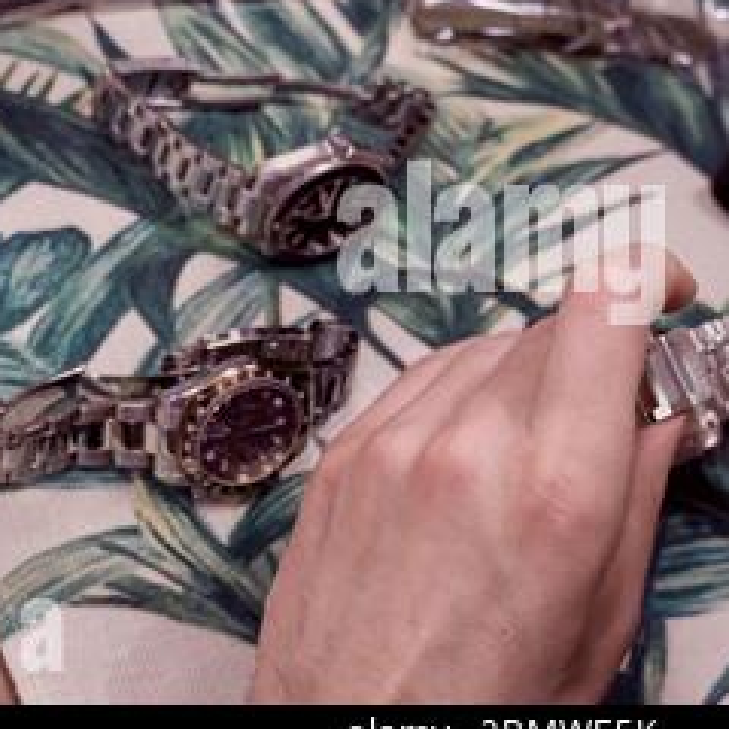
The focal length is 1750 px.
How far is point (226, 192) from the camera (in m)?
0.818
